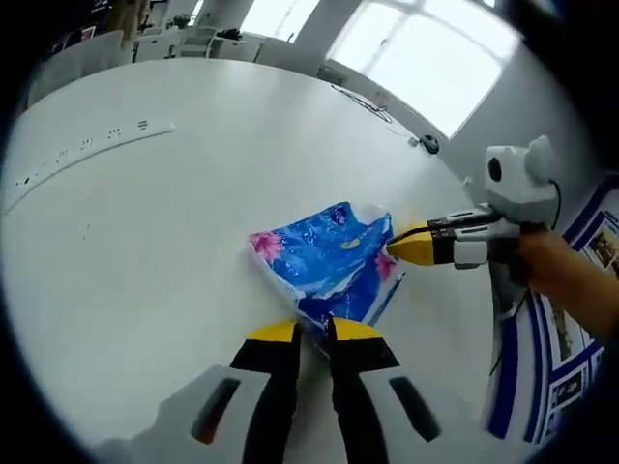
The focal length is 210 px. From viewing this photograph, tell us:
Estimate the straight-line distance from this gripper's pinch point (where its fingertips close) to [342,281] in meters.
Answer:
0.027

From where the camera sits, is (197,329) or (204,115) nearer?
(197,329)

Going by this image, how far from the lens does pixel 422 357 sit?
152 mm

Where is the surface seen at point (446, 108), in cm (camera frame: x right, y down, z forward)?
(127.7, -117.9, 141.5)

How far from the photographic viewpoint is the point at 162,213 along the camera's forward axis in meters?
0.125

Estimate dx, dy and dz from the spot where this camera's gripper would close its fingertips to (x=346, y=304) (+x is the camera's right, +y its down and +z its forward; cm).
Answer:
(2.5, 0.4, 1.6)

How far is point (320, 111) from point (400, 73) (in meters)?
1.903

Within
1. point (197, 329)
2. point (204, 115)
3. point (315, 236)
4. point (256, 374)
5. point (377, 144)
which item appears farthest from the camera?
point (377, 144)

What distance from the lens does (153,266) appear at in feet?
0.332

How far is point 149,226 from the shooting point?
113mm

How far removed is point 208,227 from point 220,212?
1.9 centimetres

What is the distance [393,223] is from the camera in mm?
270

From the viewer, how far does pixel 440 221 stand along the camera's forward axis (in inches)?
7.09

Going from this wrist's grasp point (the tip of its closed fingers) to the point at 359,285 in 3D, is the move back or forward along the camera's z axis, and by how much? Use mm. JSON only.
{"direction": "forward", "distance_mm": 33}

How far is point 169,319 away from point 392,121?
54.92 inches

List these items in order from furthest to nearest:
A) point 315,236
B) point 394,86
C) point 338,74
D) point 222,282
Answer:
point 338,74 > point 394,86 > point 315,236 > point 222,282

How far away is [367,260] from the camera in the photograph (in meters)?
0.156

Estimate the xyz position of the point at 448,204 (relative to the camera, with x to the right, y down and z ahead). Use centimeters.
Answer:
(40.5, -7.7, 52.3)

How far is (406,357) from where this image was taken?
14.6 cm

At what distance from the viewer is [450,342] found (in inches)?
7.10

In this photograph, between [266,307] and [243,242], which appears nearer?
[266,307]

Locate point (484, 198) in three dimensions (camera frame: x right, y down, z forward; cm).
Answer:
(166.7, -30.8, 148.2)

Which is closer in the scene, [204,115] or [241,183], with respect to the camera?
[241,183]

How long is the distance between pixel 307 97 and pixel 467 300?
2.087 feet

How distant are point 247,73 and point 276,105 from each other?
28.4 centimetres

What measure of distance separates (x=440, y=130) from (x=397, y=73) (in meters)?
0.745

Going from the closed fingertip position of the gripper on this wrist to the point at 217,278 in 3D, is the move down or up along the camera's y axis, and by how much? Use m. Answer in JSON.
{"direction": "up", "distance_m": 0.018}
